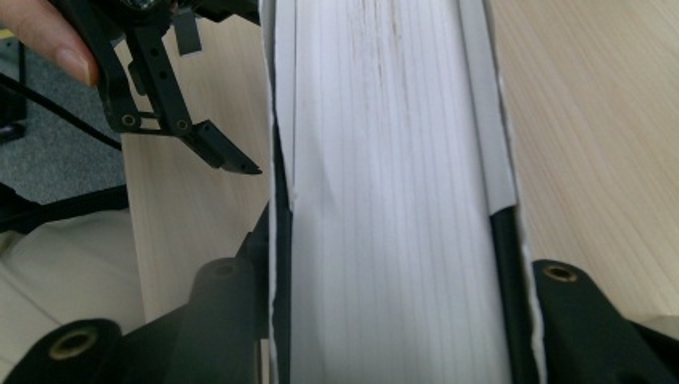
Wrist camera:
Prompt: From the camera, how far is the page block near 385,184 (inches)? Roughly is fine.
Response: 3 in

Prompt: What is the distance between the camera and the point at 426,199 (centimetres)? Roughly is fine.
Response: 7 cm

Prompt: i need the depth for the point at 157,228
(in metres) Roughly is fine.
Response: 0.27 m

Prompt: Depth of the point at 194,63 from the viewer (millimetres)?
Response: 311 mm

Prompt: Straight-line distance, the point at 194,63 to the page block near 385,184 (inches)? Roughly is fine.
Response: 12 in

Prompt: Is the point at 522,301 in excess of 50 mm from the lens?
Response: Yes

